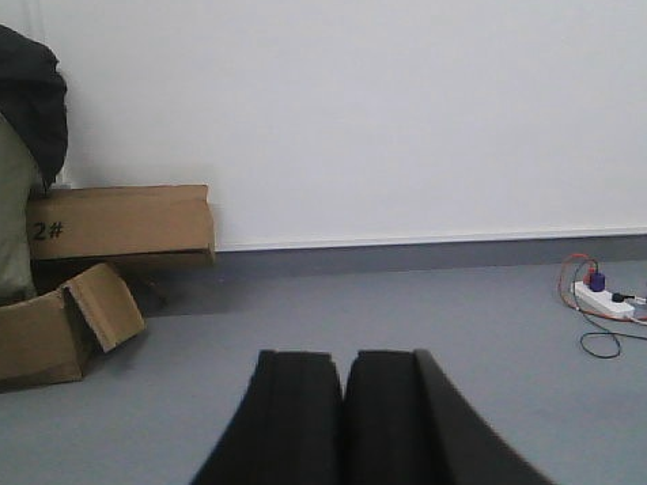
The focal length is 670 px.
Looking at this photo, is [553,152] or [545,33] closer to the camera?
[545,33]

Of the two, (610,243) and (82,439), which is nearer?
(82,439)

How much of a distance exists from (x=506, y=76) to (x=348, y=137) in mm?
518

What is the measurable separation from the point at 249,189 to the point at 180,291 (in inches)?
15.48

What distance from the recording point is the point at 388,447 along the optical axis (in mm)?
95

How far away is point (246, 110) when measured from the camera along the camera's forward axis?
203.5 cm

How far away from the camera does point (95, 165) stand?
2075mm

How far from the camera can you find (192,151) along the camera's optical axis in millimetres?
2075

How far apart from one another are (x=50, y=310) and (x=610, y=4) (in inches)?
69.63

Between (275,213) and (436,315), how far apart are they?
2.002 ft

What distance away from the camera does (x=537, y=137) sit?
2130 millimetres

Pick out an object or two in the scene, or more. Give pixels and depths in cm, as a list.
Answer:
- grey floor (453, 311): 200.8 cm

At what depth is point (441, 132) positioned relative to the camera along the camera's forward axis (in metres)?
2.099

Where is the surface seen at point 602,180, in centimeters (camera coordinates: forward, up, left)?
(220.8, 20.8, -92.6)

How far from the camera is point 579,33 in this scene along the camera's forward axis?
6.568ft

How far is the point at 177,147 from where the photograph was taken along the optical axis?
206.9 cm

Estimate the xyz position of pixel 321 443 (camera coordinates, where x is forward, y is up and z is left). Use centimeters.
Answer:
(9.2, -2.7, 0.0)

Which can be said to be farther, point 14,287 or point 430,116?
point 430,116
